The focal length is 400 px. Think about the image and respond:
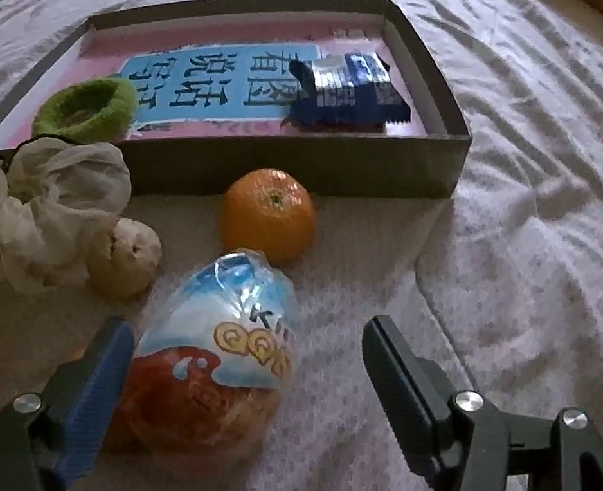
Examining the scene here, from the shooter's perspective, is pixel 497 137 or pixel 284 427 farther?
pixel 497 137

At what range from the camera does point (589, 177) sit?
20.6 cm

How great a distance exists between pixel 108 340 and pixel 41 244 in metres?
0.062

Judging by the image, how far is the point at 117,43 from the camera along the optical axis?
31.9cm

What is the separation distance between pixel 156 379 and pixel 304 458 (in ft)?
0.203

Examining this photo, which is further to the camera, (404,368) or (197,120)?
(197,120)

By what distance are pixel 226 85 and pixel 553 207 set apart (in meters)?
0.228

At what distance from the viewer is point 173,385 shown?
0.323 ft

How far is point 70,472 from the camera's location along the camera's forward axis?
6.0 cm

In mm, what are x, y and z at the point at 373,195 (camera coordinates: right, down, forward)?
(37, -25, 198)

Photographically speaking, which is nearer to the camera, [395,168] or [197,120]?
[395,168]

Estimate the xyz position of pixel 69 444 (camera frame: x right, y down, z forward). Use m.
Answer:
(-0.046, 0.042, 0.064)

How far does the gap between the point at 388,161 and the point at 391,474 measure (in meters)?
0.135

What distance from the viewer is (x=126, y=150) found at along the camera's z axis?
0.176 metres

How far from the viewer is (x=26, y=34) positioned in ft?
1.181

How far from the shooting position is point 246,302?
11.4cm

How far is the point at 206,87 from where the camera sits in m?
0.256

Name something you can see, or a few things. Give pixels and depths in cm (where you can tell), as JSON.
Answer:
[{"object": "blue packet", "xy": [352, 90], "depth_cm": 20.3}, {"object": "open cardboard box", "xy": [300, 174]}, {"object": "blue-and-red wrapped egg", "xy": [216, 360], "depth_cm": 10.2}, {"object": "orange", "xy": [269, 213], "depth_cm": 15.3}, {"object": "green knitted ring", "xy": [84, 107]}]
